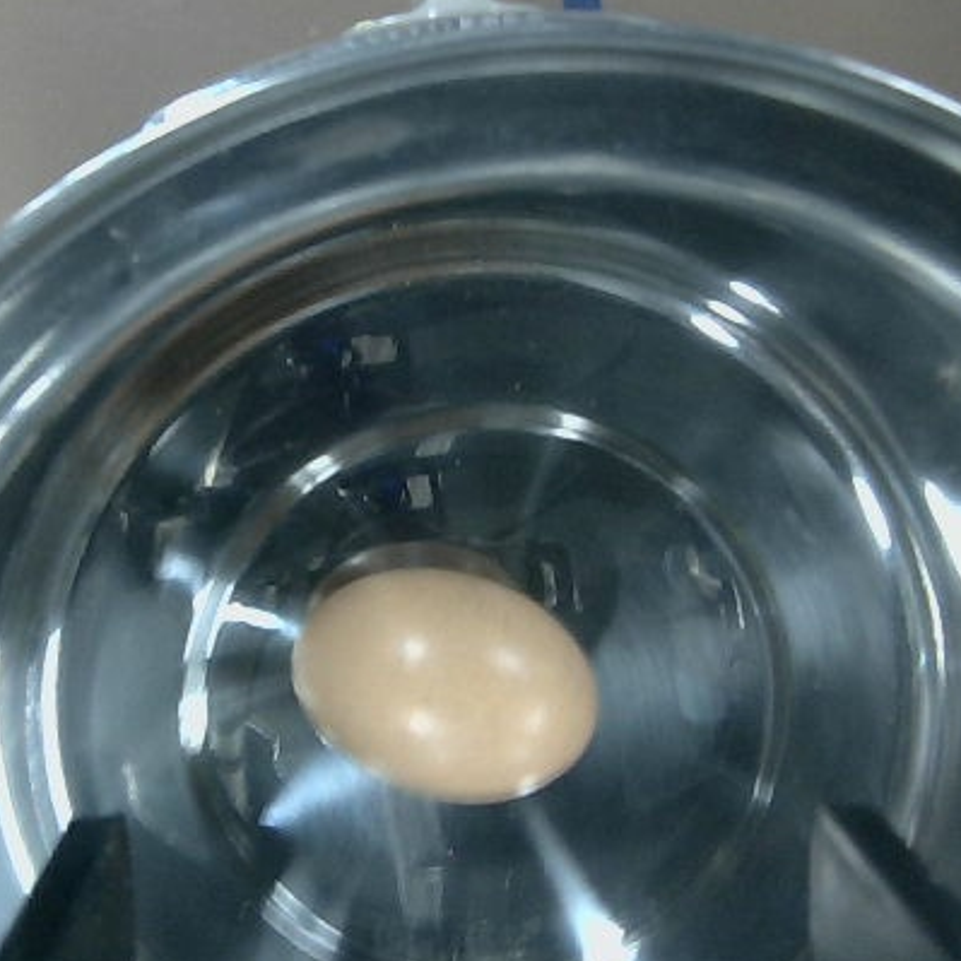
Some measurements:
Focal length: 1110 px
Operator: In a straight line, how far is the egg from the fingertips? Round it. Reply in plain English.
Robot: Straight-line range from the fingertips to the egg: 5 cm.
